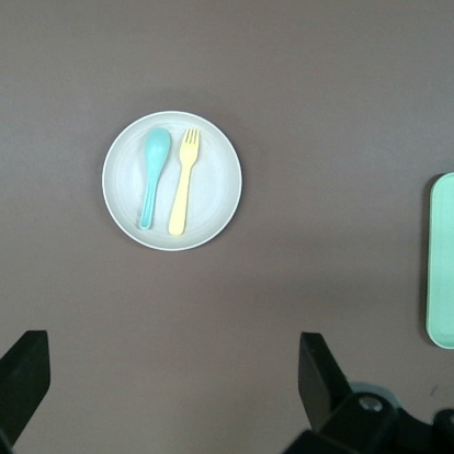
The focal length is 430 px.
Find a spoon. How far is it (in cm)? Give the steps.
Location: (157, 146)
Edges: (152, 219), (159, 127)
Size in the image = sqrt((159 - 152)**2 + (219 - 127)**2) = 92 px
Actual size ~ 13.3 cm
Depth = focal length * actual size / size in the image = 430 * 13.3 / 92 = 62.2 cm
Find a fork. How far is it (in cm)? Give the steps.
Location: (191, 139)
Edges: (174, 235), (193, 127)
Size in the image = sqrt((193 - 174)**2 + (235 - 127)**2) = 110 px
Actual size ~ 15.9 cm
Depth = focal length * actual size / size in the image = 430 * 15.9 / 110 = 62.2 cm
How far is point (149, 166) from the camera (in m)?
0.612
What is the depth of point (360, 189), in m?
0.631
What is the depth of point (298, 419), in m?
0.643
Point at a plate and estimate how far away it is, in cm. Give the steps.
Location: (215, 179)
Edges: (102, 180), (241, 180)
Size in the image = 241 - 102 = 139 px
Actual size ~ 20.0 cm
Depth = focal length * actual size / size in the image = 430 * 20.0 / 139 = 61.9 cm
